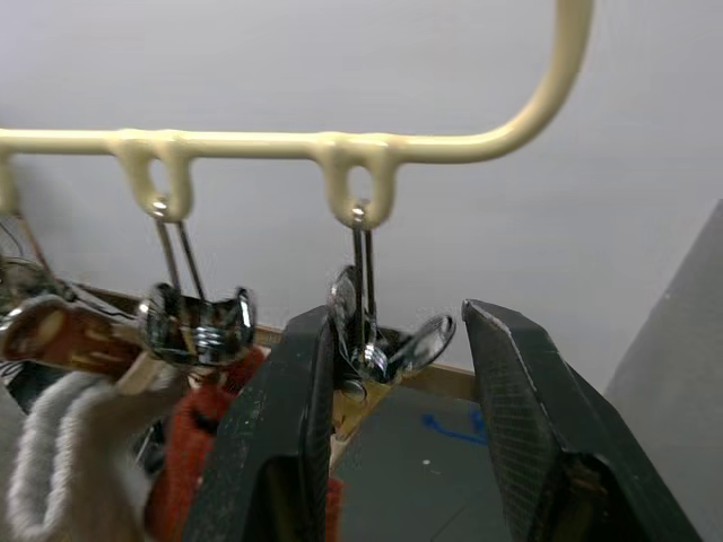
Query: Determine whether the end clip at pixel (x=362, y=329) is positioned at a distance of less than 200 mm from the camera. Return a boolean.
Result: true
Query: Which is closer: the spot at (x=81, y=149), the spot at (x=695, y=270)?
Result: the spot at (x=81, y=149)
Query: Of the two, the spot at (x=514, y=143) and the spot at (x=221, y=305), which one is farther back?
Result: the spot at (x=221, y=305)
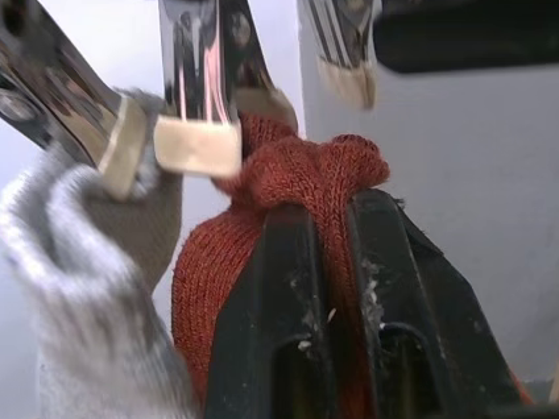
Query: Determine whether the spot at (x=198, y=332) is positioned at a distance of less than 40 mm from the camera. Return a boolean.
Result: false
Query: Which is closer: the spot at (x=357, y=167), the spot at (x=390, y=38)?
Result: the spot at (x=390, y=38)
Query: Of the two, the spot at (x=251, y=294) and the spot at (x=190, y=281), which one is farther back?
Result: the spot at (x=190, y=281)
